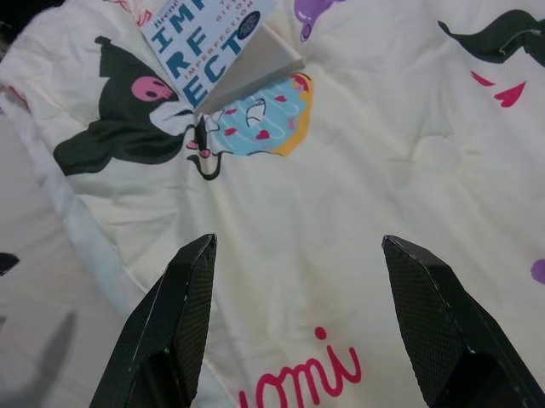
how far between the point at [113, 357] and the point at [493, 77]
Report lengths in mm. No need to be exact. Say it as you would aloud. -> three hundred sixty-four millimetres
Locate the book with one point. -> [217, 43]
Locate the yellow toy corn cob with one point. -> can't see any yellow toy corn cob
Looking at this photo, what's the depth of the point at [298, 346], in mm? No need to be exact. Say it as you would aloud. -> two hundred millimetres
